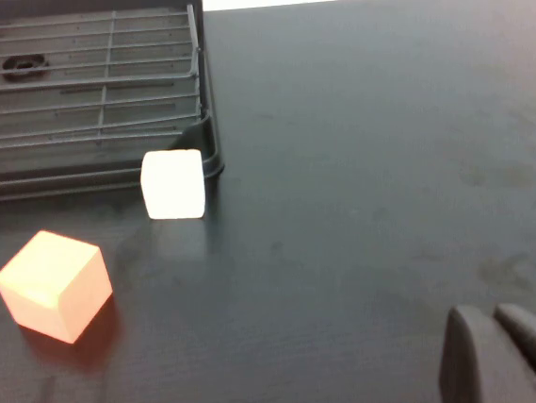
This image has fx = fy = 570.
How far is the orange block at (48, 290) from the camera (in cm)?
30.1
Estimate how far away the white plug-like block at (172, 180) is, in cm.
37.7
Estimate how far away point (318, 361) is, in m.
0.297
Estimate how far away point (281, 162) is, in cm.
42.3
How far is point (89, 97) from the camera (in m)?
0.484
